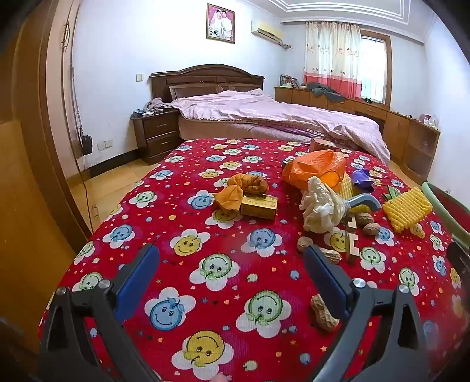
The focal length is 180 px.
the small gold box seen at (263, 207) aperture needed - 1.0in.
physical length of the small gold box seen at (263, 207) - 1.6in.
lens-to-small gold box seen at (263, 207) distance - 7.7in.
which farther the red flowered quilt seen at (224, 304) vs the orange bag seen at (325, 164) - The orange bag.
